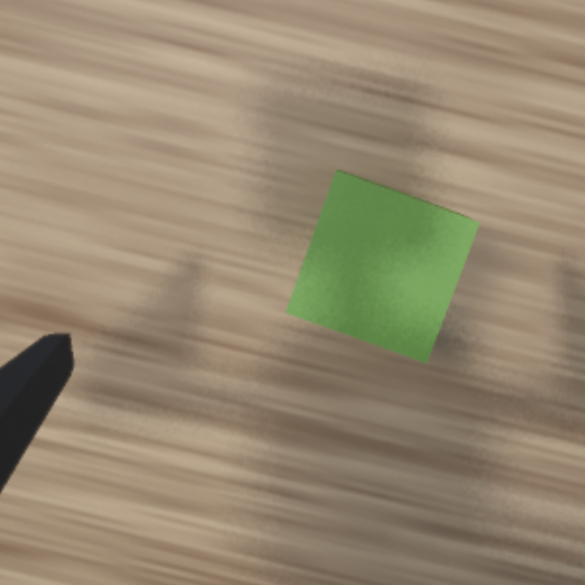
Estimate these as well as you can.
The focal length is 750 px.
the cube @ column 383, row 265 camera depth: 0.18 metres
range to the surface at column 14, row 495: 0.24 metres
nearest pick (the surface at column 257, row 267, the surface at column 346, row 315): The surface at column 346, row 315
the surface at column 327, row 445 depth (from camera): 0.23 metres
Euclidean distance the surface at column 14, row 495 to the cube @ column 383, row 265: 0.14 metres
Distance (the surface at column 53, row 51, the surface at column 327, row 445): 0.14 metres
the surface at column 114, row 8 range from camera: 0.22 metres
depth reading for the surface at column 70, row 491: 0.24 metres
